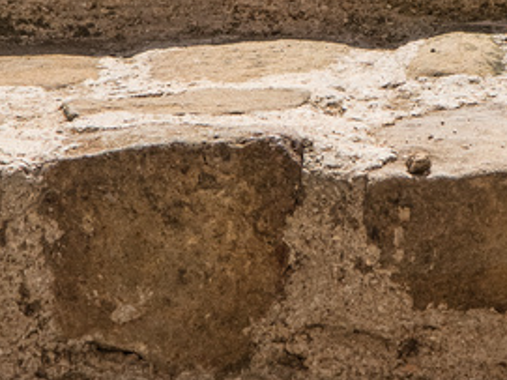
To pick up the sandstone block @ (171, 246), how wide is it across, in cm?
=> 20 centimeters
